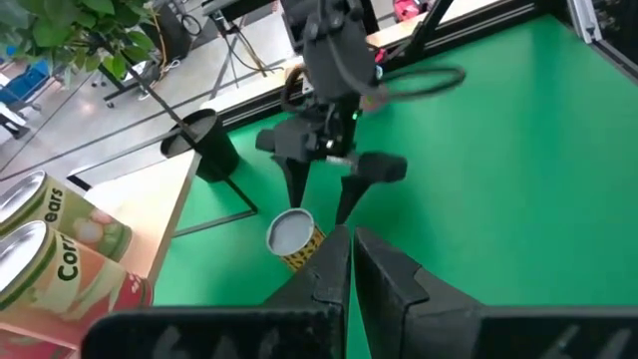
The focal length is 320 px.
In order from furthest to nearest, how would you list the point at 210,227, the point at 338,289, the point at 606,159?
1. the point at 210,227
2. the point at 606,159
3. the point at 338,289

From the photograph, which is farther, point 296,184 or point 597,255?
point 296,184

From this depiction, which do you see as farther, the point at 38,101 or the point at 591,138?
the point at 38,101

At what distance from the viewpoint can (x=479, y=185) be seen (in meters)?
0.38

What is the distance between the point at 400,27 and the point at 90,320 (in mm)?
711

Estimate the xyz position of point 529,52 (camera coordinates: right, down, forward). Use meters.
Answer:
(0.319, -0.199, 0.490)

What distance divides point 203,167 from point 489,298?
0.47 metres

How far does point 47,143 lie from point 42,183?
5071mm

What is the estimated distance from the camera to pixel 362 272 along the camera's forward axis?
0.09 m

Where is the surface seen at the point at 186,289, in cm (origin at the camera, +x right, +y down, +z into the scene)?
(-19.5, 15.5, 46.5)

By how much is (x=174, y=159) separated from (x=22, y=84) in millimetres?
6093

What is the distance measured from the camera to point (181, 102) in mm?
3187

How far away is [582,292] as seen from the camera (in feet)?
0.89

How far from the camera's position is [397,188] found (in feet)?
1.40

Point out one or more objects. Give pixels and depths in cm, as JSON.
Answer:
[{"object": "can", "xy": [291, 237], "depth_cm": 37.9}]

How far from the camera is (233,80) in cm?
302.4

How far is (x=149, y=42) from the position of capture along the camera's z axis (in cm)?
41.7

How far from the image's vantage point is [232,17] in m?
0.98
